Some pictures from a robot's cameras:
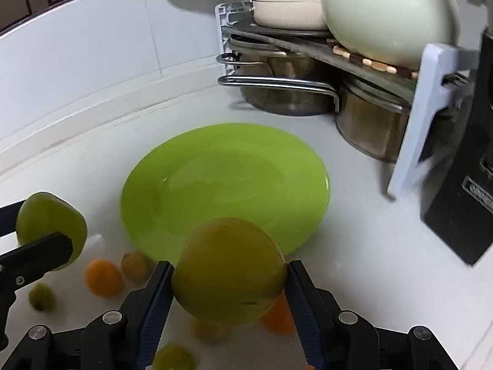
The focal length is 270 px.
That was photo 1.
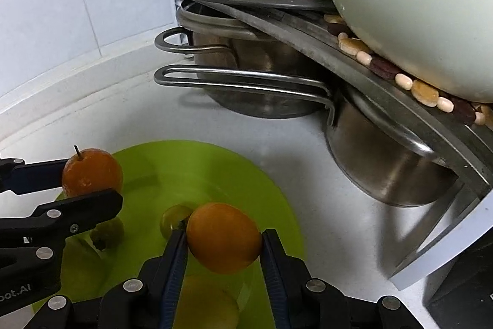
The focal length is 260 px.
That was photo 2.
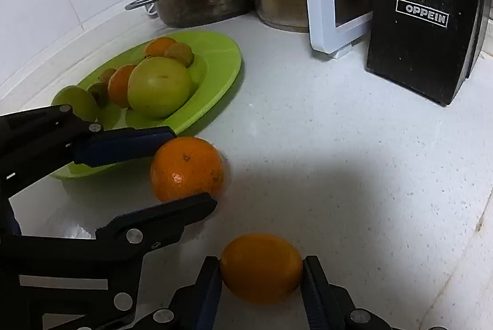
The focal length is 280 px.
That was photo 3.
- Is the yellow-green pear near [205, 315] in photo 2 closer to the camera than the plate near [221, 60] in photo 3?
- yes
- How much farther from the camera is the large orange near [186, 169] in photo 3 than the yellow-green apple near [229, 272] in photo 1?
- 0.038 metres
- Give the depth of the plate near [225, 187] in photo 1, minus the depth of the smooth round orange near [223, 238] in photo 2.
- 0.180 metres
